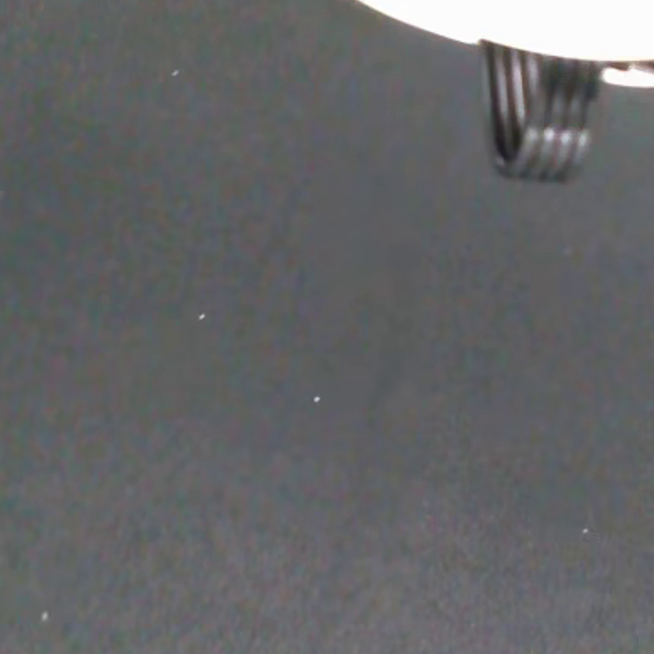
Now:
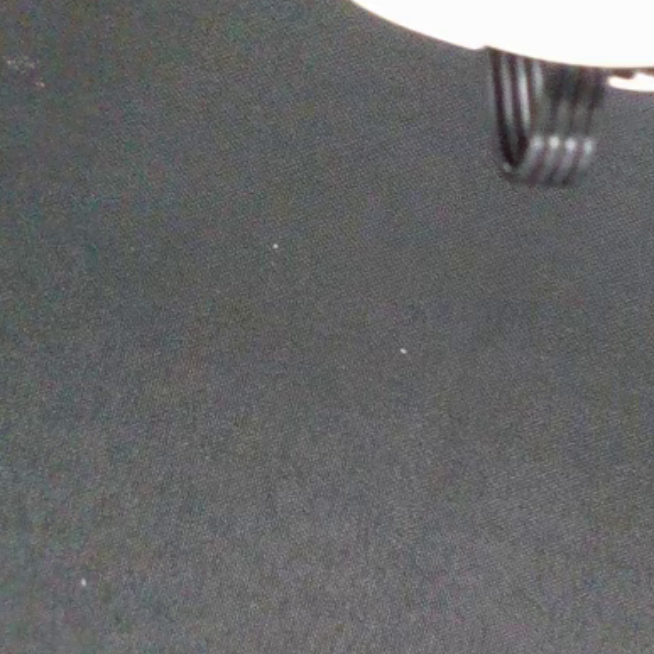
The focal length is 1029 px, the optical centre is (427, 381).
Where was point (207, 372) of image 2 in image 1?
[147, 427]
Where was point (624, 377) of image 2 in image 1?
[510, 412]
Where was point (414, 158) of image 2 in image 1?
[319, 235]
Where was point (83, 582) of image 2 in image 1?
[43, 616]
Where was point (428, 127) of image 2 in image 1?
[329, 209]
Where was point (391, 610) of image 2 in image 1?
[318, 628]
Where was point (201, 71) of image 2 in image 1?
[134, 174]
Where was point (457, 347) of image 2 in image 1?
[364, 393]
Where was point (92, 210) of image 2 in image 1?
[44, 294]
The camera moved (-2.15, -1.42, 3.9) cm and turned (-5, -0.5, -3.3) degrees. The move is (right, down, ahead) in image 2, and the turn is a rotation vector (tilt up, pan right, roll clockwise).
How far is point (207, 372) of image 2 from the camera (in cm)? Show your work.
In image 1: (147, 427)
Lens distortion: small
Without the rotation = (147, 427) rotated by (5, 0.5, 3.3) degrees = (157, 321)
Disparity in y = 321 − 372 = -51 px
Pixels from centre = 321 − 381 = -60 px
Depth = (focal length × move down − pixels from centre × move ahead) / disparity = (1029 × (-1.42) − (-60) × 3.9) / (-51) = (-1461.18 − (-234)) / (-51) = -1227.18 / (-51) = 24.1 cm
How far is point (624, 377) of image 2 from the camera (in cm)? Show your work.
In image 1: (510, 412)
Lens distortion: small
Without the rotation = (510, 412) rotated by (5, 0.5, 3.3) degrees = (520, 327)
Disparity in x = 520 − 624 = -104 px
Pixels from centre = 520 − 427 = 93 px
Depth = (focal length × move right − pixels from centre × move ahead) / disparity = (1029 × (-2.15) − 93 × 3.9) / (-104) = (-2212.35 − 362.7) / (-104) = -2575.05 / (-104) = 24.8 cm
